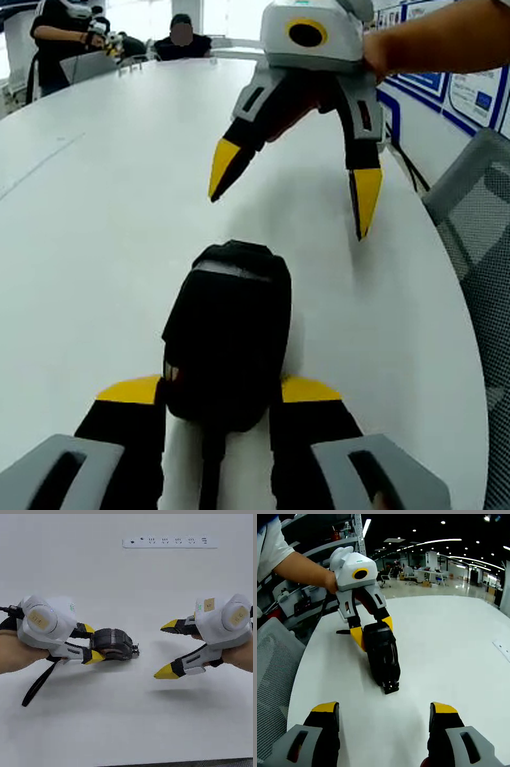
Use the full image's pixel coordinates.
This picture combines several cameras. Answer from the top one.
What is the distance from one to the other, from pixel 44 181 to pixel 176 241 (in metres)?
0.241

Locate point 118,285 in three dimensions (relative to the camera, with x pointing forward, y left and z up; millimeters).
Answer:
(189, 103, -24)

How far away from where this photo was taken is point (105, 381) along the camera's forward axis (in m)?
0.137

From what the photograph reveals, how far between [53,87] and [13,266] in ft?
4.436

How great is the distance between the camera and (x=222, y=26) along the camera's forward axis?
3.975 m

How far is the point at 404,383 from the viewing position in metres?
0.157

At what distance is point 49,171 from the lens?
30.4cm

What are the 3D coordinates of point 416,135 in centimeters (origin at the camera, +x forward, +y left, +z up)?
(222.2, -165.2, 118.1)

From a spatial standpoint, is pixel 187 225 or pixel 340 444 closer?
pixel 340 444

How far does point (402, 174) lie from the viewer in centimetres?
39.2

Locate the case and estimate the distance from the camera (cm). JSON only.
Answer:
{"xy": [229, 326], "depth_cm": 9.1}

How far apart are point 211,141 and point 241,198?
0.160m

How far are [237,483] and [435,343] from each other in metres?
0.179

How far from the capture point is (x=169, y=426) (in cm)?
12.6

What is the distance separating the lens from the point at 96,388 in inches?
5.21

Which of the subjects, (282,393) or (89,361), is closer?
(282,393)

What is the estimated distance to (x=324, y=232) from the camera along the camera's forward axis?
10.23 inches

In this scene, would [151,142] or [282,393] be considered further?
[151,142]
